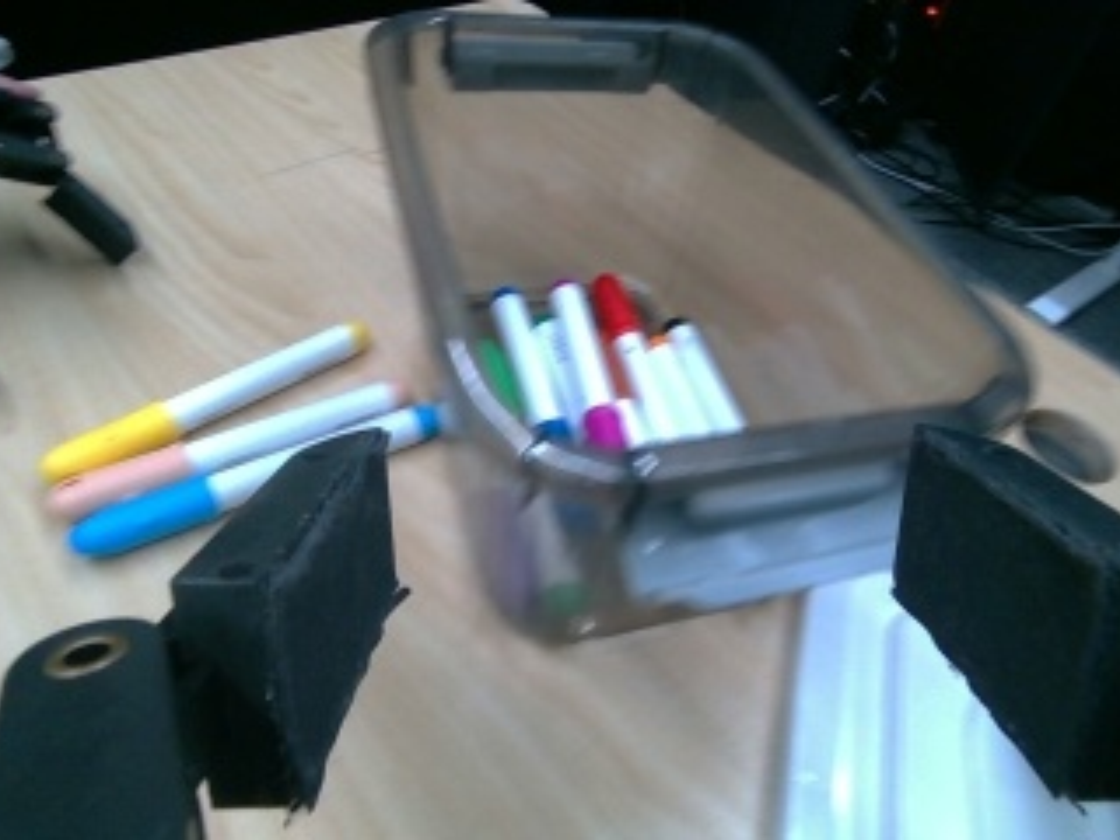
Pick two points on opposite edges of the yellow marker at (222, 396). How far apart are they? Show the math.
Real size: about 13.3 cm
Endpoints: (42, 473), (368, 336)
Apparent size = sqrt((368 - 42)^2 + (473 - 336)^2) = 354 px
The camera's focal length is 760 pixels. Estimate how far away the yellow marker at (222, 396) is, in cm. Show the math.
Depth = focal length * real size / apparent size = 760 * 13.3 / 354 = 28.6 cm
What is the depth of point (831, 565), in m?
0.180
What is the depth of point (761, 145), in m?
0.315
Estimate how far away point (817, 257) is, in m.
0.291
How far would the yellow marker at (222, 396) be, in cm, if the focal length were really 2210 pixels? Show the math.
Depth = focal length * real size / apparent size = 2210 * 13.3 / 354 = 83.0 cm
